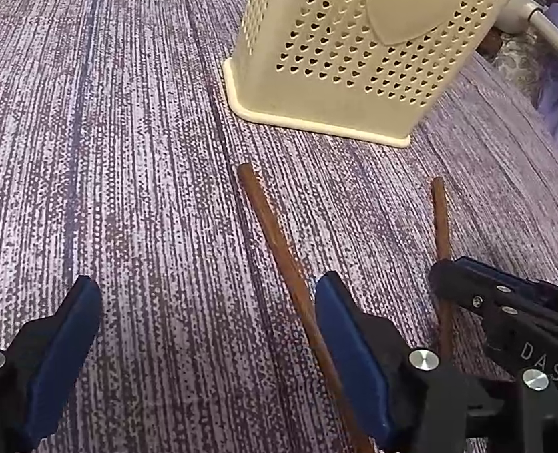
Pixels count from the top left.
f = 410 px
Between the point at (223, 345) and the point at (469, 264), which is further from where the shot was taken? the point at (469, 264)
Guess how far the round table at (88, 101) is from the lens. about 19 cm
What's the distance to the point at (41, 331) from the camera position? about 8 cm
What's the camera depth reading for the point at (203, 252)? about 17 cm
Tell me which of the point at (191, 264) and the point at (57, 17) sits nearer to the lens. the point at (191, 264)
